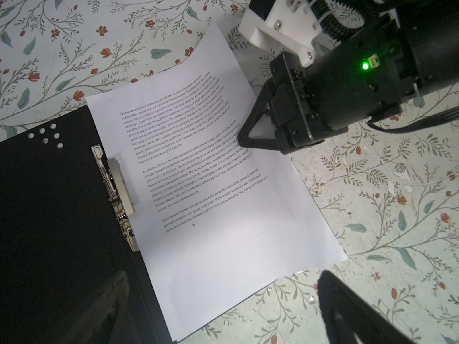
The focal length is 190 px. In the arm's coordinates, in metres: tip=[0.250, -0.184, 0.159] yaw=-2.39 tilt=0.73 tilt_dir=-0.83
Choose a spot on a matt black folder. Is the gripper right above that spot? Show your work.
Matt black folder: at (21, 223)
Going straight down, the gripper lands at: (219, 250)
Error right in the image ≈ -0.241 m
Error up in the image ≈ 0.032 m
Image right, in the arm's axes = (cos(yaw), sin(yaw)) = (cos(-2.39), sin(-2.39)) = (-0.731, -0.683)
Image up, in the arm's axes = (-sin(yaw), cos(yaw)) = (0.683, -0.731)
Move = error right × image right + error up × image up = -0.241 × (-0.731, -0.683) + 0.032 × (0.683, -0.731) = (0.198, 0.141) m
New position = tip + move = (0.250, -0.184) + (0.198, 0.141) = (0.448, -0.043) m
Distance to move = √(0.198² + 0.141²) = 0.243 m
Lined up (within 0.02 m)? 0.243 ≥ 0.02, so no
